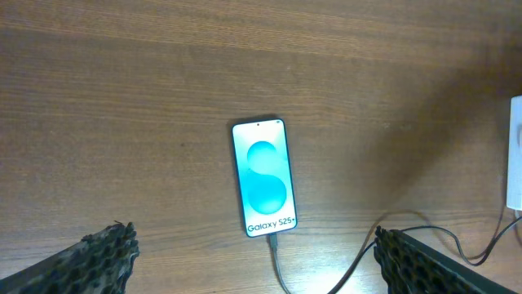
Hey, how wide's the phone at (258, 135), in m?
approx. 0.073 m
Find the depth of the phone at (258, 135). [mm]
approx. 363 mm
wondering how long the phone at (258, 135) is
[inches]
approx. 6.2 in
